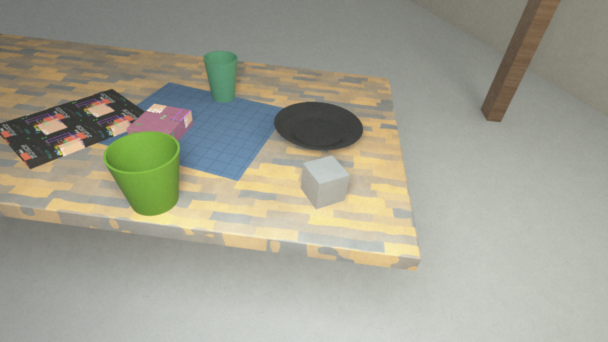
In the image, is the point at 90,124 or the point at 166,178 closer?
the point at 166,178

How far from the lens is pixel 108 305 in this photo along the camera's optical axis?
3.475ft

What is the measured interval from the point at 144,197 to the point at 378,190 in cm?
33.7

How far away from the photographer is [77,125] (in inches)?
24.00

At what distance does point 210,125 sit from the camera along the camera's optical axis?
66.6cm

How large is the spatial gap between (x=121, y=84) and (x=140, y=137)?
1.148 feet

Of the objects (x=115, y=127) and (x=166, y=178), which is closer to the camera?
(x=166, y=178)

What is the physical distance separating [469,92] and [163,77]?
2.12 m

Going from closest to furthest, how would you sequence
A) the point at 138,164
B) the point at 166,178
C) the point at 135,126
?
the point at 166,178 < the point at 138,164 < the point at 135,126

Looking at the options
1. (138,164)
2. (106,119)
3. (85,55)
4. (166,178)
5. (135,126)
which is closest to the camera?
(166,178)

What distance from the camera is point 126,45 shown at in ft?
8.33

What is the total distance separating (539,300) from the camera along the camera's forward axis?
118.1 cm

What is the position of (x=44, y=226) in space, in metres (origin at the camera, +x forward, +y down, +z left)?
(1.262, 0.197, 0.914)

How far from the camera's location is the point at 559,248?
1.36 m

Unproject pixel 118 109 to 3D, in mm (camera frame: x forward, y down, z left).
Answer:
(659, -113, 341)

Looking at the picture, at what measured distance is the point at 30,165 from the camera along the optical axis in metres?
0.54

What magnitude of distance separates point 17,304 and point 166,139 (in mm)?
950

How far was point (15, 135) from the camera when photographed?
0.58 m

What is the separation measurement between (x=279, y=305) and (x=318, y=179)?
731 millimetres

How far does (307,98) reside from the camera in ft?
2.54

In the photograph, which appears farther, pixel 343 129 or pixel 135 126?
pixel 343 129

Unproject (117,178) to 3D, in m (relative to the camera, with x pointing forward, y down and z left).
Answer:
(0.435, 0.009, 0.227)

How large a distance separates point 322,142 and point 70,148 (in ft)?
1.35
